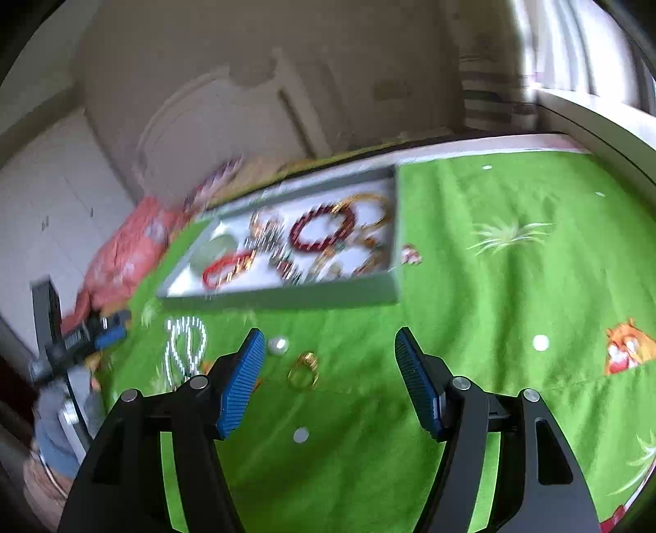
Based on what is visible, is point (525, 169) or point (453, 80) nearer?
point (525, 169)

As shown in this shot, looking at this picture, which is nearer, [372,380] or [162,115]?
[372,380]

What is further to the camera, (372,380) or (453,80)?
(453,80)

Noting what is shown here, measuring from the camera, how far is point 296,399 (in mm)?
142

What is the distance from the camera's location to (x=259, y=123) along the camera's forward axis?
1017mm

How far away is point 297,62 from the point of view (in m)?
0.79

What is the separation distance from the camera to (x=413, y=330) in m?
0.15

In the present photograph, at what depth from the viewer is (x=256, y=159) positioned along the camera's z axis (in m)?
1.08

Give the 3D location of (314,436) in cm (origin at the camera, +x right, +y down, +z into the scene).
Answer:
(-0.9, 9.2, 12.0)

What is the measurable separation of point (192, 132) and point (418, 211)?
1.43 metres

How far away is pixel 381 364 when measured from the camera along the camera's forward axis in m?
0.14

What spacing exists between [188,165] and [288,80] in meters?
0.85

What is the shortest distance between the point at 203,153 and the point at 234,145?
0.809 ft

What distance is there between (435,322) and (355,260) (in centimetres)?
9.1

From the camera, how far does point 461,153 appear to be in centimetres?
29.2

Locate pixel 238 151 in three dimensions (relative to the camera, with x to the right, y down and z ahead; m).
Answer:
(-0.476, -0.627, 1.154)

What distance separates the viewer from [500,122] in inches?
19.18
